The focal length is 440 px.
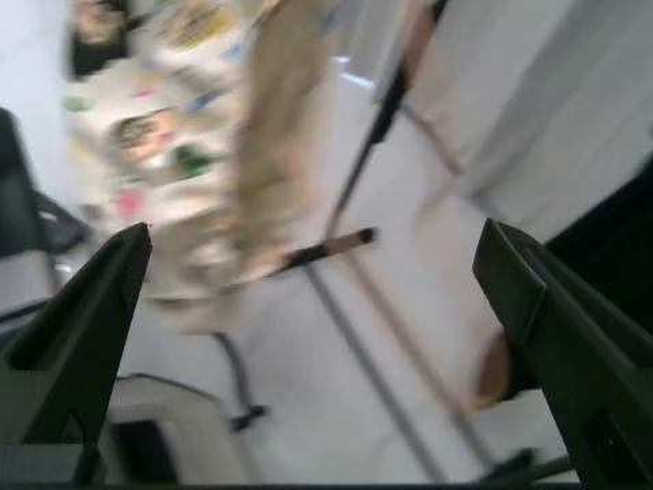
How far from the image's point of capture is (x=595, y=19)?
4.018 ft

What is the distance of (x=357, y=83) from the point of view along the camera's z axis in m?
1.937

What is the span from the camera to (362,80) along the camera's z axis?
1.923 metres

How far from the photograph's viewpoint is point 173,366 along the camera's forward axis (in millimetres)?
1021

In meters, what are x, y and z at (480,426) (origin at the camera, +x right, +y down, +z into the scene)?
(0.388, 0.461, 1.152)

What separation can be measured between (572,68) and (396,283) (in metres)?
0.792

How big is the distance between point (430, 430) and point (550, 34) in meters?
1.126

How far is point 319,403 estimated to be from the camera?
3.524 ft

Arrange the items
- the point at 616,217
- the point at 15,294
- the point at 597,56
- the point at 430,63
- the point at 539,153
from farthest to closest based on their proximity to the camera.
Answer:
1. the point at 430,63
2. the point at 539,153
3. the point at 597,56
4. the point at 616,217
5. the point at 15,294

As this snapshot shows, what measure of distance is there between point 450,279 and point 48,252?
4.067 ft

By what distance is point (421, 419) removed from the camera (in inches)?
44.05

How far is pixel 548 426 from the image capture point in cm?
120.3

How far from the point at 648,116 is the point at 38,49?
1.981m

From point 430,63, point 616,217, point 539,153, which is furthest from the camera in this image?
point 430,63

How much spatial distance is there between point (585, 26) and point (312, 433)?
4.193 ft

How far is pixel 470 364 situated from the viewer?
125.7 cm

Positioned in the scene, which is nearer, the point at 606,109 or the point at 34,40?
the point at 606,109

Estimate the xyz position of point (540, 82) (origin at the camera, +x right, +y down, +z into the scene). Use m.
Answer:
(0.634, -0.485, 1.371)

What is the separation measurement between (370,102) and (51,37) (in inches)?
51.39

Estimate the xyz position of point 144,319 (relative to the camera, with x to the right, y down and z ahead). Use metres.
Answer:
(-0.457, 0.187, 1.062)

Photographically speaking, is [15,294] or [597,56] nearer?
[15,294]

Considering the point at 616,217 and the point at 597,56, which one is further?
the point at 597,56

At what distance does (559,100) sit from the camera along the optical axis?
1384mm
